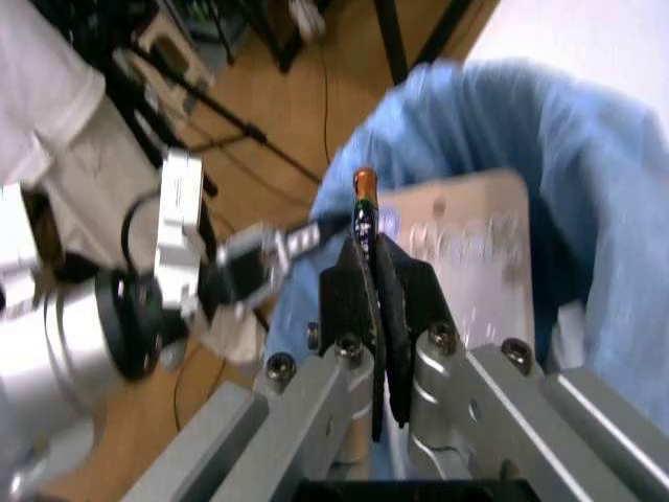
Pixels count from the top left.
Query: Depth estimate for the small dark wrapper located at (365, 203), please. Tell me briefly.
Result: Depth: 6.0 in.
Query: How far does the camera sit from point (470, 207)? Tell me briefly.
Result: Point (470, 207) sits about 8.0 in away.
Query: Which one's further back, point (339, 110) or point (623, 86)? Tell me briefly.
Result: I'd go with point (339, 110).
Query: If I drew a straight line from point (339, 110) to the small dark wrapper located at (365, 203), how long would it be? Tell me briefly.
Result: Approximately 63.7 in.
